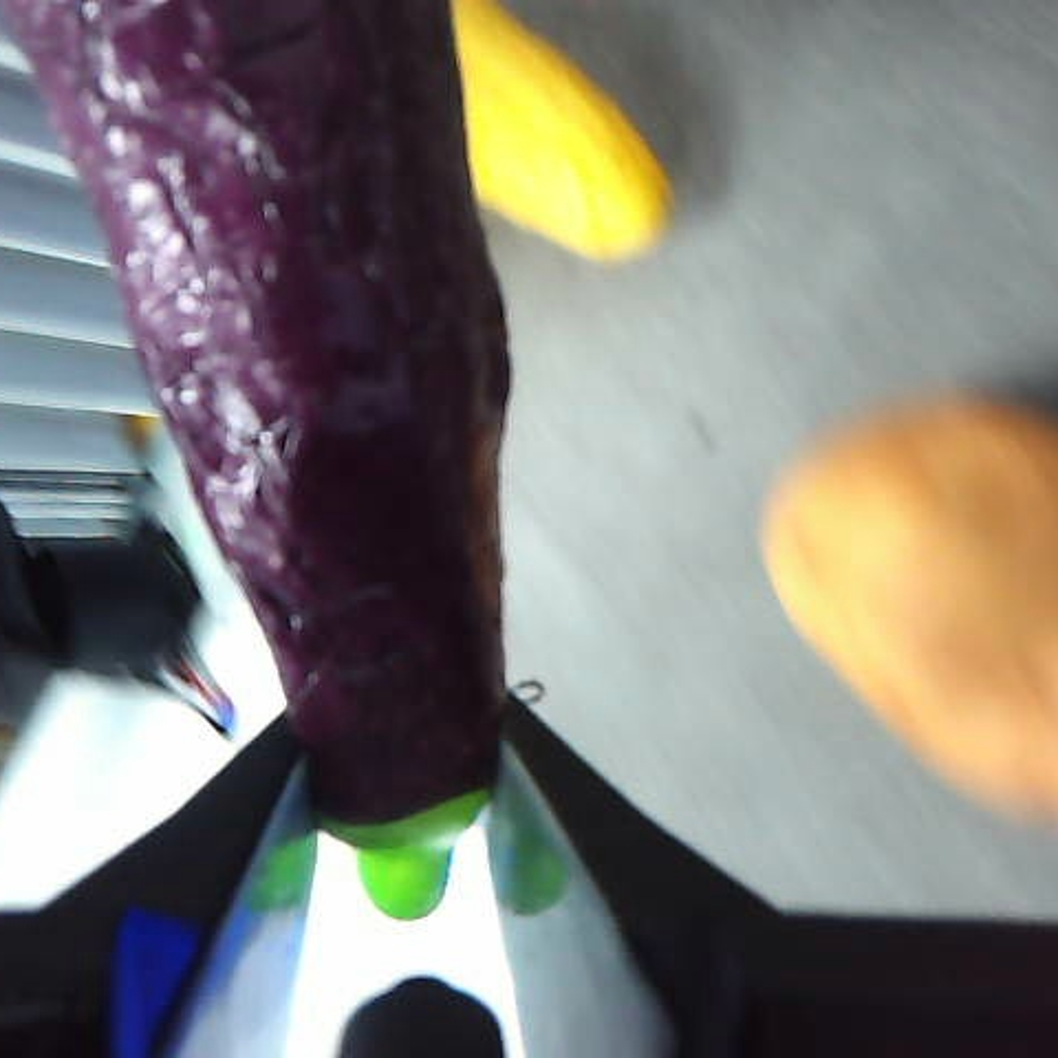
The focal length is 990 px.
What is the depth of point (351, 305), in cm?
8.6
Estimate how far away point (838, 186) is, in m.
0.237
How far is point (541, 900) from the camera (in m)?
0.099
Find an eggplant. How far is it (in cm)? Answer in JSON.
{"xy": [267, 148], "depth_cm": 8.0}
